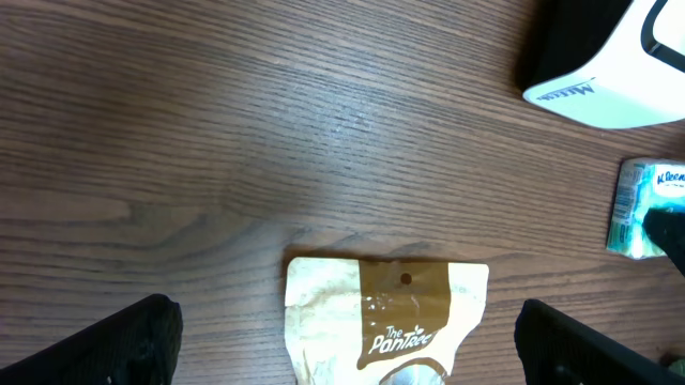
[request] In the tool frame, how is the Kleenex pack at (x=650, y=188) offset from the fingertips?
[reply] right: 9.1 inches, down: 1.5 inches and forward: 6.4 inches
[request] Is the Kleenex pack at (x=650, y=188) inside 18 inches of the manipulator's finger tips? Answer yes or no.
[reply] yes
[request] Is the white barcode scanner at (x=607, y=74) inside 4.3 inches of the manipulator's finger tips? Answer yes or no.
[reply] no
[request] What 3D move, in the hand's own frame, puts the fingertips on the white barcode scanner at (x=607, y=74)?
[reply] right: 5.3 inches, up: 2.0 inches and forward: 4.5 inches
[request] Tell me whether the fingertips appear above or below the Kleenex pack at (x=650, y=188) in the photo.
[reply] below
